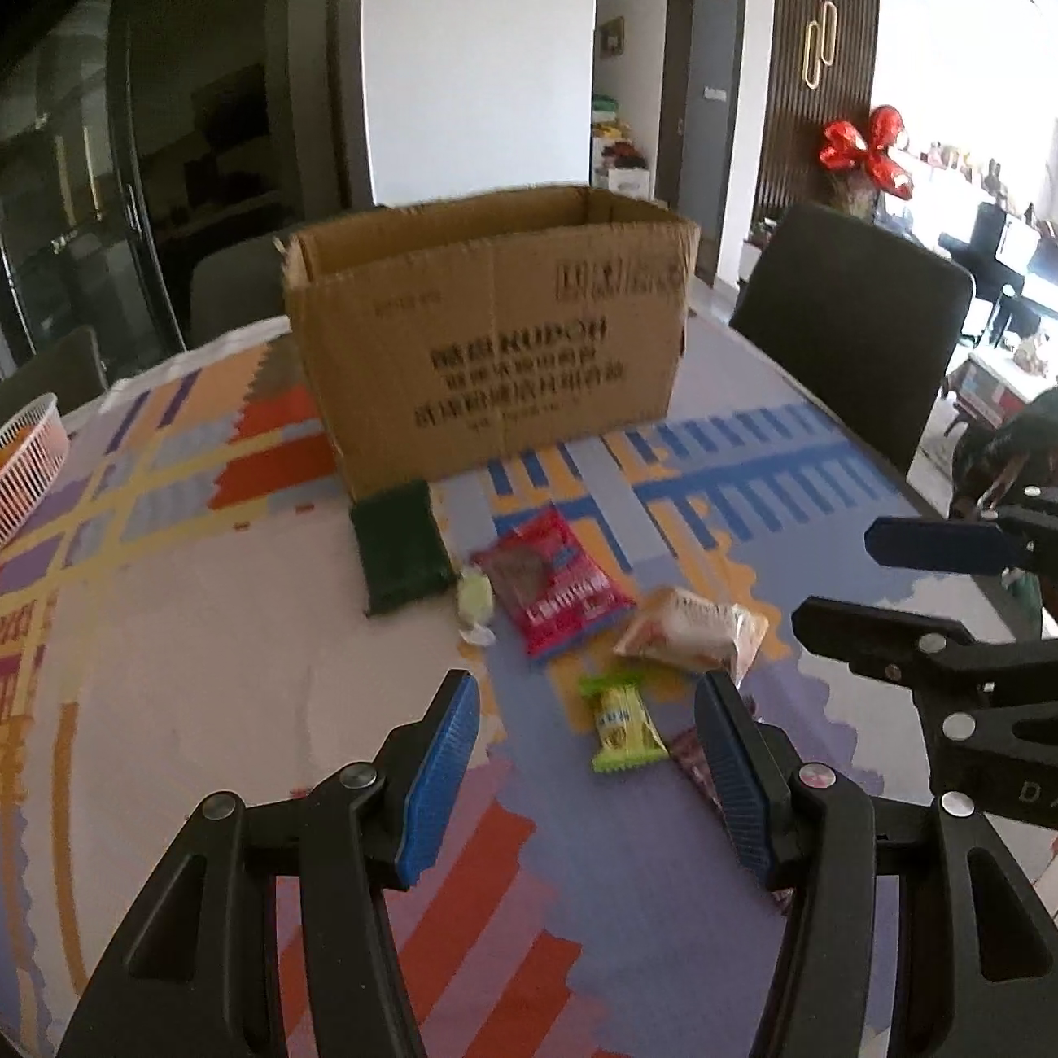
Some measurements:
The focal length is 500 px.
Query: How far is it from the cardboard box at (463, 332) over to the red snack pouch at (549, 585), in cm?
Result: 13.9
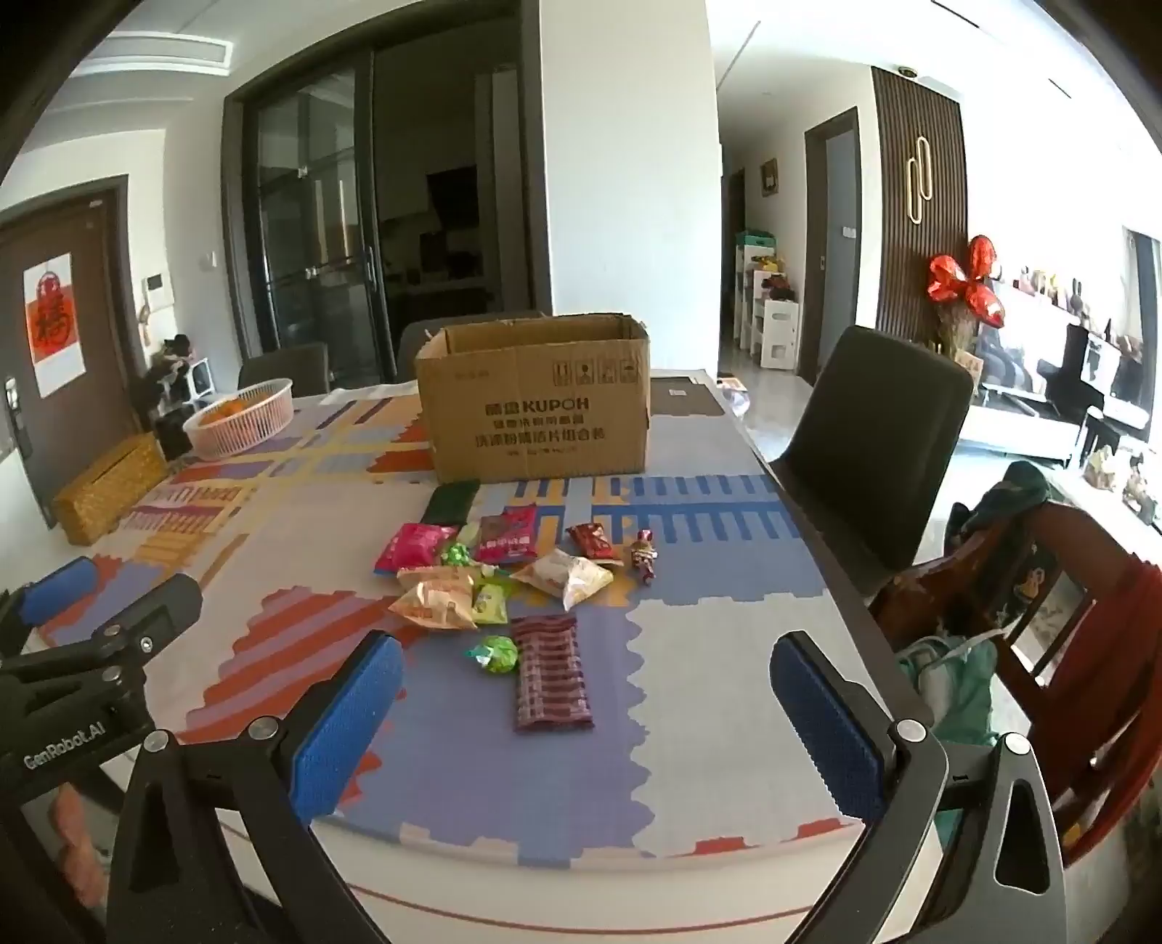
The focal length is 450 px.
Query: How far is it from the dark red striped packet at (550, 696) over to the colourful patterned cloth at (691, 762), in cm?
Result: 9.2
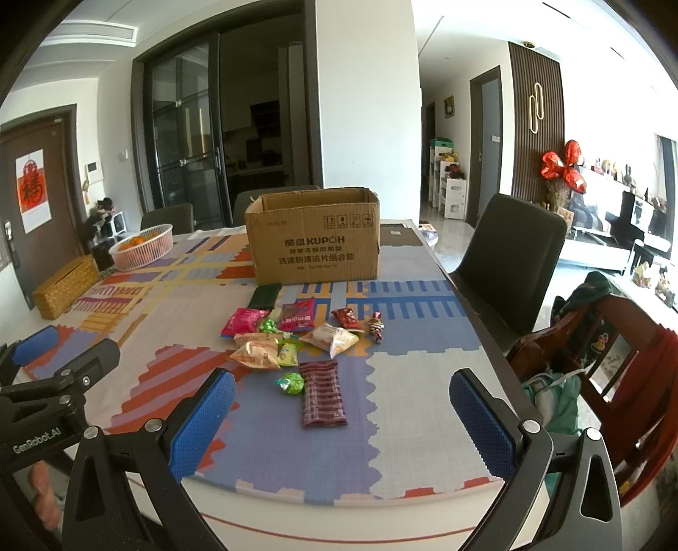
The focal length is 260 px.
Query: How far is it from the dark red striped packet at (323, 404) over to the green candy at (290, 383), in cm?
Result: 4.3
